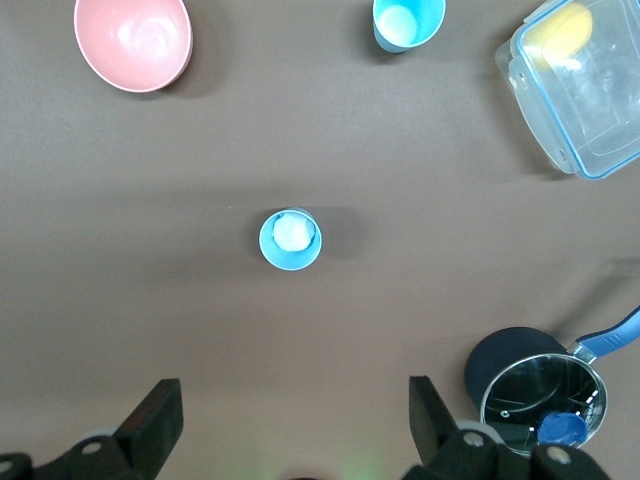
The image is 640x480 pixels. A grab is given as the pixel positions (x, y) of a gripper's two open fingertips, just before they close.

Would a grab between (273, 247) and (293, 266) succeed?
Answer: No

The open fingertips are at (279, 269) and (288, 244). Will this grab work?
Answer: Yes

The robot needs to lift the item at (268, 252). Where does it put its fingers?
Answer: [[258, 246], [318, 259]]

